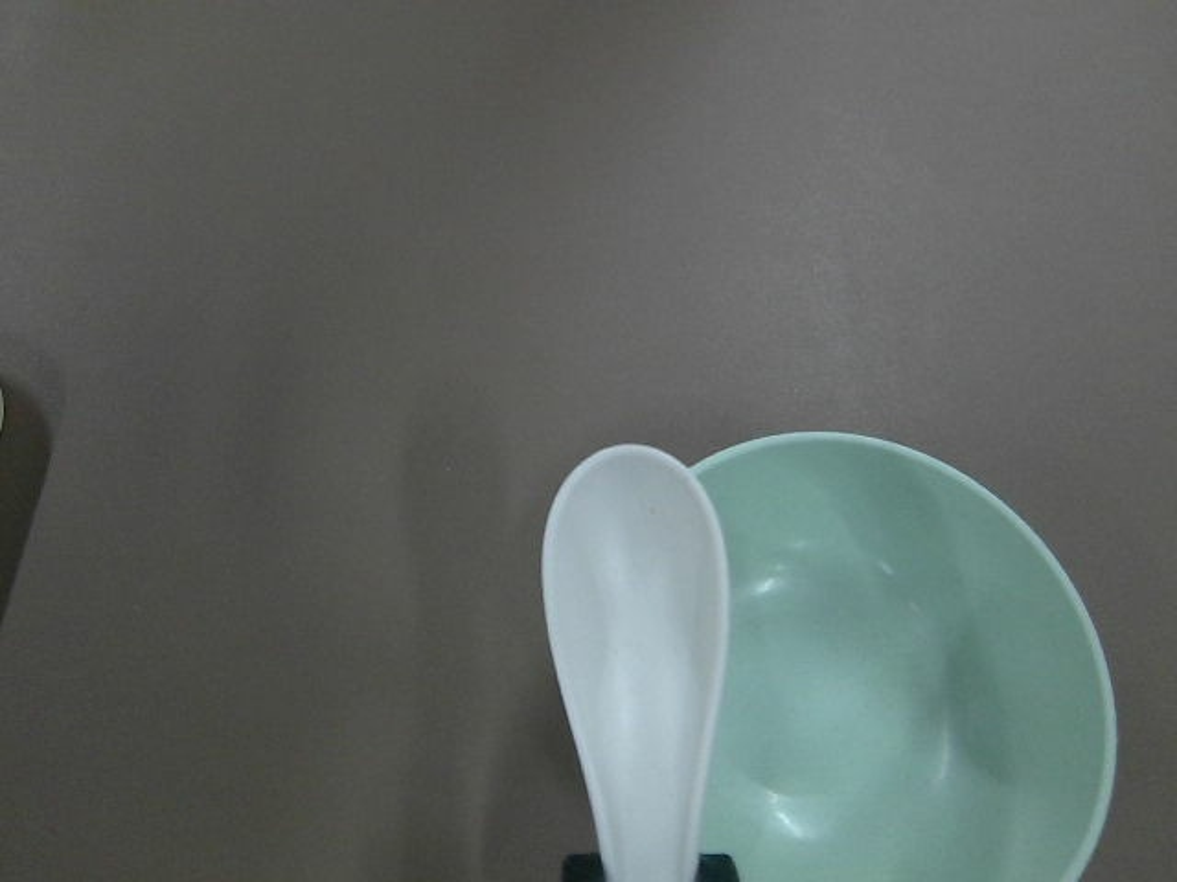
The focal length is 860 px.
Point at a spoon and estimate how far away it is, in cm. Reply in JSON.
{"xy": [635, 561], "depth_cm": 18.5}
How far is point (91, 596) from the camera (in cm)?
26.8
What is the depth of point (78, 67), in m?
0.349
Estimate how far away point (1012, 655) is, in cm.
23.9
